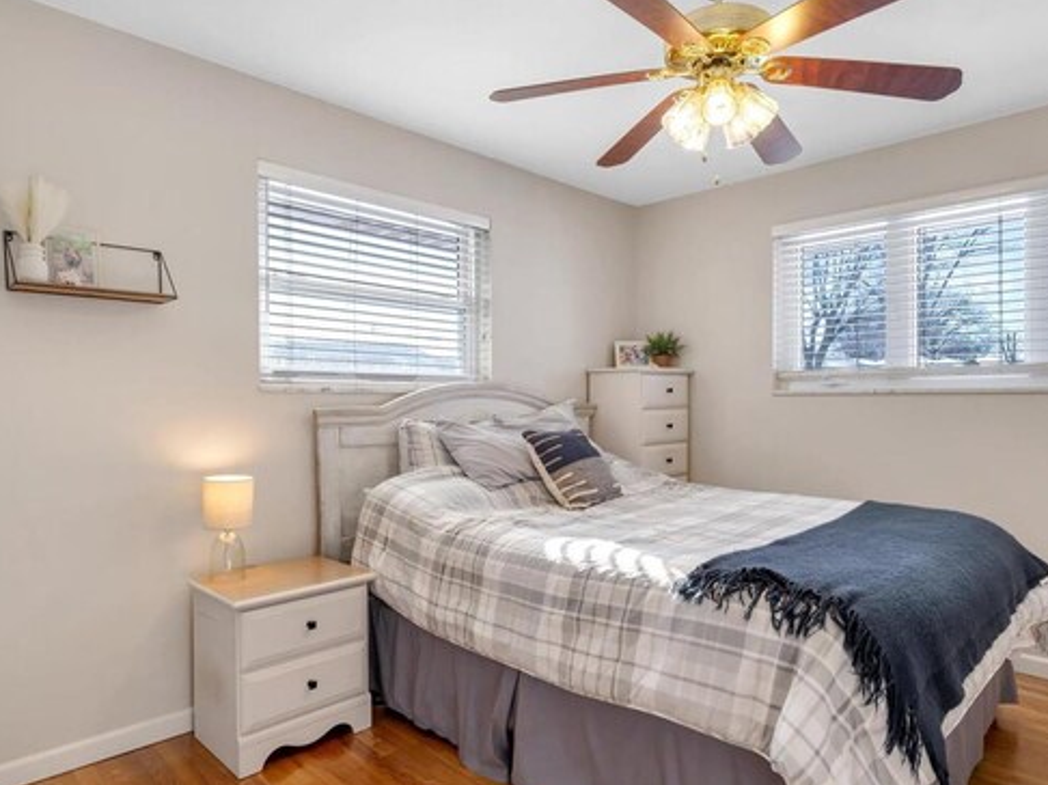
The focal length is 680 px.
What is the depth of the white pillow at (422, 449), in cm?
305.7
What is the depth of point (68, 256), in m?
2.252
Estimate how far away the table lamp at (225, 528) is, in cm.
246.3
